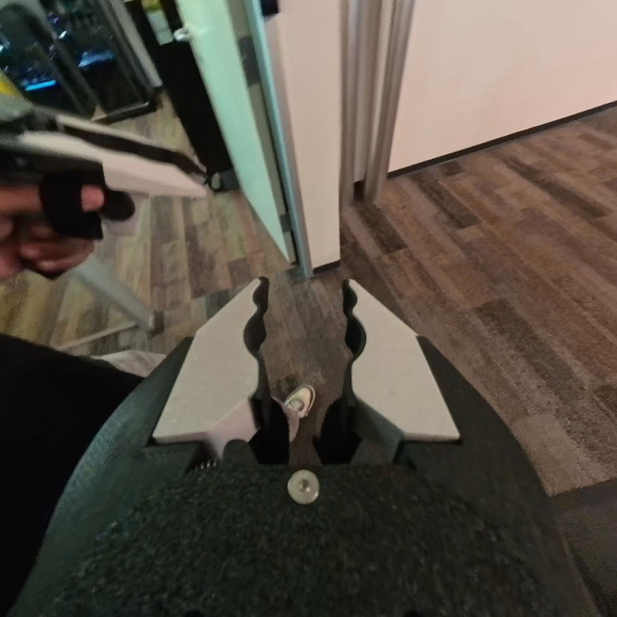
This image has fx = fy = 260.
what's the real distance the spot at x=156, y=120 to the spot at x=381, y=96
[inches] Digits only.
114.9

Which is farther out, the spot at x=156, y=120 or the spot at x=381, y=96?
spot at x=156, y=120

How far is the spot at x=579, y=569 from where the picture was taken in inches? Digits only.
31.4

is the spot at x=346, y=96 more distant from the lens than the spot at x=299, y=459
(Y/N)
Y.

